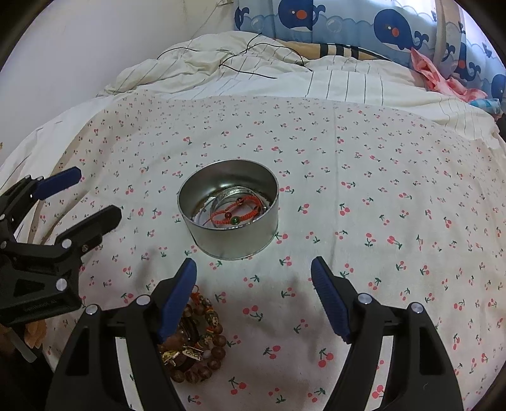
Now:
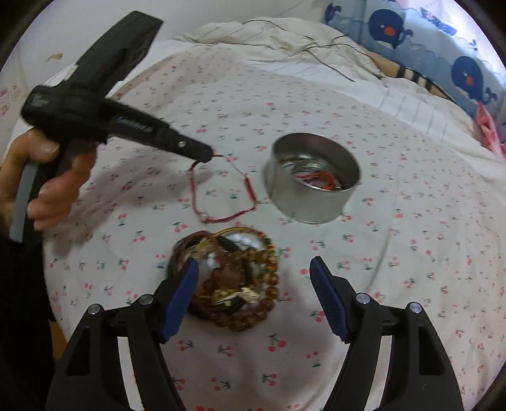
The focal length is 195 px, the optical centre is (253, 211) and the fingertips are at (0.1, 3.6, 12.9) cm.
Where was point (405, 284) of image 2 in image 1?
[369, 286]
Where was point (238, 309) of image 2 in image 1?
[192, 363]
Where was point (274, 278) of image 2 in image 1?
[217, 327]
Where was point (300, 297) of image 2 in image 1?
[249, 338]
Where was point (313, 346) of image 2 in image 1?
[273, 382]
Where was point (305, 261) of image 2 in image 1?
[244, 301]
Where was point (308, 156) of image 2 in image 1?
[229, 184]
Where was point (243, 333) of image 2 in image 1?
[204, 382]
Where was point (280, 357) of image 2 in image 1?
[244, 399]
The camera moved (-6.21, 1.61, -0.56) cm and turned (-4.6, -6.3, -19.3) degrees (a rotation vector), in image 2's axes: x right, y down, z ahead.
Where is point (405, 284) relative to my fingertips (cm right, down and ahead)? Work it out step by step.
Match in image 1: (369, 286)
Lens distortion: too large to triangulate
Estimated depth ≈ 14.4 cm
Right of the camera ≈ 15.5 cm
Down from the camera ≈ 7.4 cm
From the fingertips = (right, down, depth) - fingertips = (15.5, 7.4, 14.4) - (0.1, 3.6, 12.9) = (15.4, 3.8, 1.5) cm
Would closing now pinch that exact spot? no
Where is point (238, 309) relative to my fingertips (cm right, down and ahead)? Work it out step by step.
Match in image 1: (192, 363)
Lens distortion: too large to triangulate
Estimated depth ≈ 14.3 cm
Right of the camera ≈ -1.2 cm
Down from the camera ≈ 7.9 cm
From the fingertips = (right, down, depth) - fingertips = (-1.2, 7.9, 14.3) - (0.1, 3.6, 12.9) = (-1.3, 4.3, 1.4) cm
Would closing now pinch that exact spot? no
